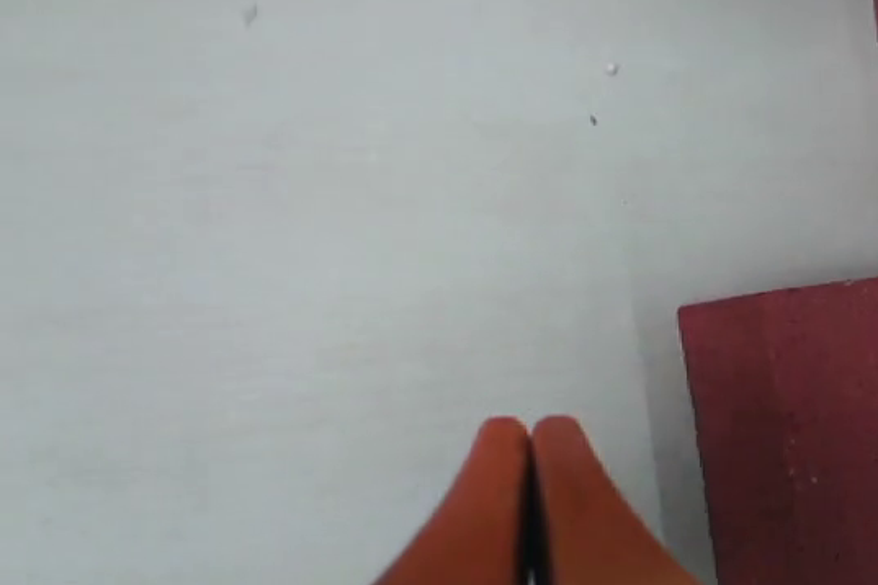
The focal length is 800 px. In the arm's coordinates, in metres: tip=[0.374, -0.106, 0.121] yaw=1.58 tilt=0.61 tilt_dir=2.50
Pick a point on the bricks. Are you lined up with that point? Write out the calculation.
Bricks: pixel (867, 469)
Going straight down, the gripper lands at: (354, 419)
Offset right in the picture ≈ 0.141 m
Offset up in the picture ≈ -0.014 m
Picture right, in the arm's axes = (cos(yaw), sin(yaw)) = (cos(1.58), sin(1.58)) = (-0.009, 1.000)
Picture up, in the arm's axes = (-sin(yaw), cos(yaw)) = (-1.000, -0.009)
Move = offset right * picture right + offset up * picture up = 0.141 * (-0.009, 1.000) + (-0.014) * (-1.000, -0.009) = (0.013, 0.141) m
Target = tip + move = (0.374, -0.106) + (0.013, 0.141) = (0.387, 0.035) m
Length of the move = sqrt(0.013^2 + 0.141^2) = 0.142 m
Lined up (within 0.02 m)? 0.142 >= 0.02, so no
